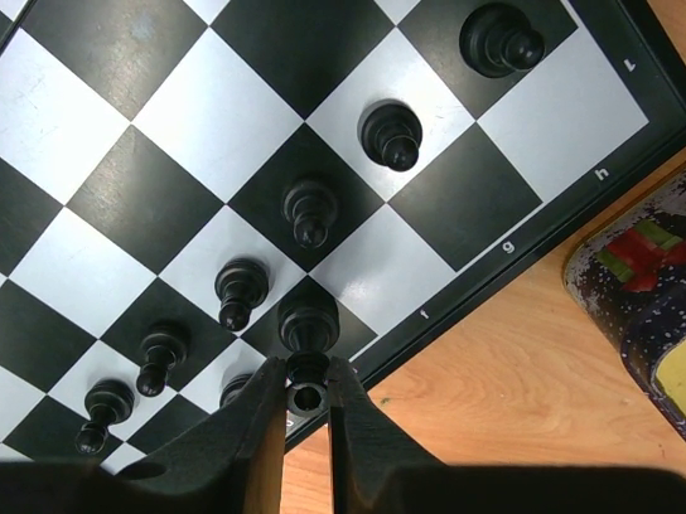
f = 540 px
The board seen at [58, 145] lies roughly 8.9 centimetres from the fingertips.
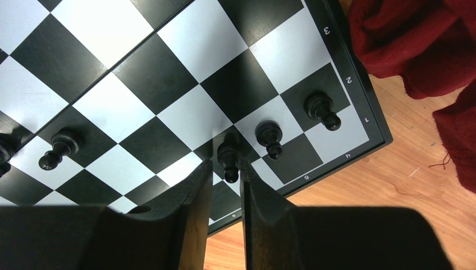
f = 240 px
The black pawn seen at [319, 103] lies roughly 6.5 centimetres from the fingertips.
